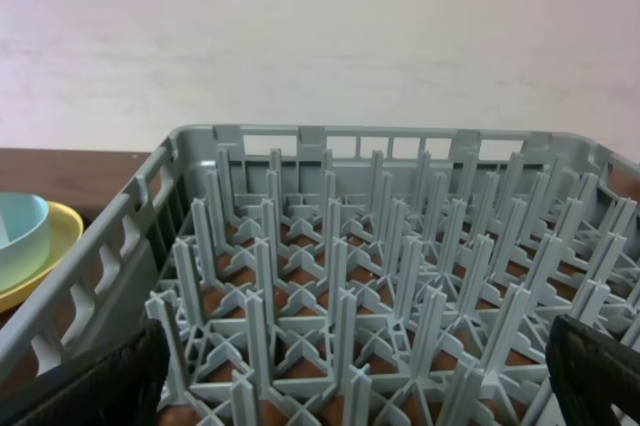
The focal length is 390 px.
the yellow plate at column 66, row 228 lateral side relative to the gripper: left
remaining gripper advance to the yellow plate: 268 mm
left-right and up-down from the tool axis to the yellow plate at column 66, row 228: left: 287 mm and down: 105 mm
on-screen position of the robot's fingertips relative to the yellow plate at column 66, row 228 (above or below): below
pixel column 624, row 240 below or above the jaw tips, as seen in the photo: above
